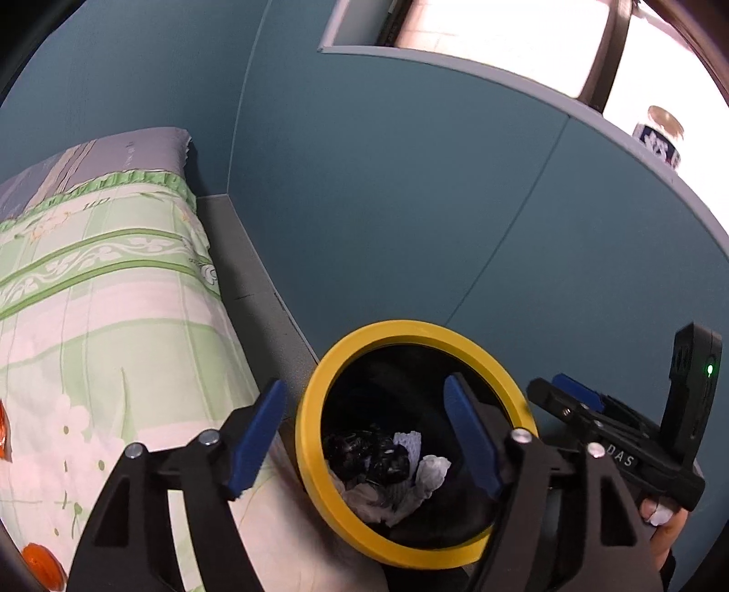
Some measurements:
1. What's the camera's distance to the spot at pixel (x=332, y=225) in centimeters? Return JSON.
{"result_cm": 66.3}
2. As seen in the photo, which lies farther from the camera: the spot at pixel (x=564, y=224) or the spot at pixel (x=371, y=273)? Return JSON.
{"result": "spot at pixel (x=371, y=273)"}
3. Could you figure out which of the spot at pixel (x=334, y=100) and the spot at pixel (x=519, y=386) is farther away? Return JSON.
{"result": "spot at pixel (x=334, y=100)"}
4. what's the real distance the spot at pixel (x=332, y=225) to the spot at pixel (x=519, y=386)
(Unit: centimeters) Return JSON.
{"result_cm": 53.8}
